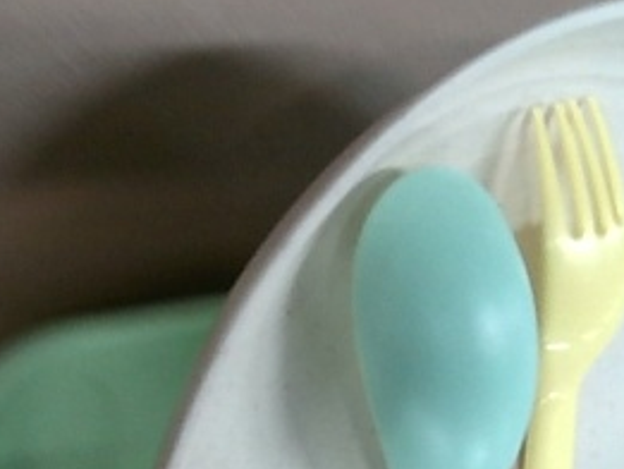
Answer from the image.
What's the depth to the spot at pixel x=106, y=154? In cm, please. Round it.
19
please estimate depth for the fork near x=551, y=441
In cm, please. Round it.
21
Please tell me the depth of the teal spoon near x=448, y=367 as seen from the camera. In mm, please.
168
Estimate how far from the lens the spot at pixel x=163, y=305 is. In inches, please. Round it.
8
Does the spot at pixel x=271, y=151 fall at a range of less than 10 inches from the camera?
Yes
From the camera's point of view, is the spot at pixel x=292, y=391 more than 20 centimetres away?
No
